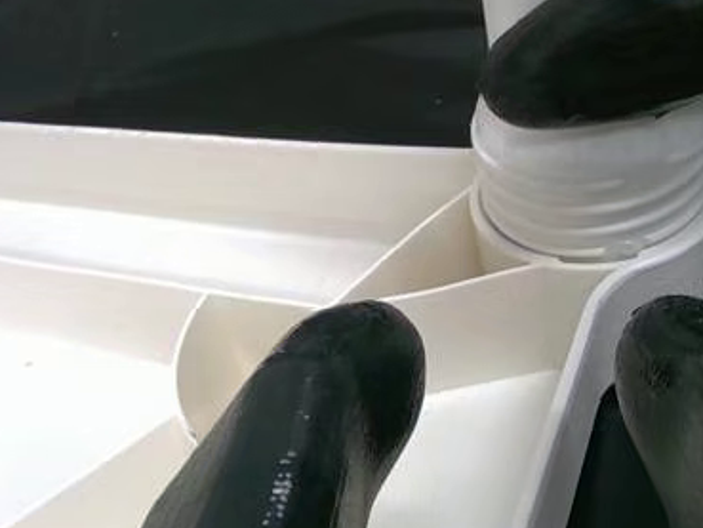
1. I need to know which of the point at (172, 153) and the point at (517, 254) is farther from the camera.
[1] the point at (172, 153)
[2] the point at (517, 254)
1
2. I need to know: is the point at (669, 73) over 8 inches from the camera?
[1] Yes
[2] No
2
3. Of the point at (555, 25) and the point at (473, 382), which has the smaller depth?
[1] the point at (555, 25)
[2] the point at (473, 382)
1
4. Please determine how far apart the point at (517, 254) and the point at (115, 302) are.
[1] 8 inches
[2] 4 inches
[3] 1 inch
[4] 2 inches
2
5. Where along the depth axis is the point at (530, 344), counting from the camera?
[1] 6 inches
[2] 10 inches
1
6. How far does the point at (115, 302) lie from the point of view of this shot?
[1] 8 inches
[2] 5 inches
[3] 4 inches
1
7. From the point at (172, 153), how far is the point at (669, 73)?
[1] 3 inches
[2] 6 inches
2
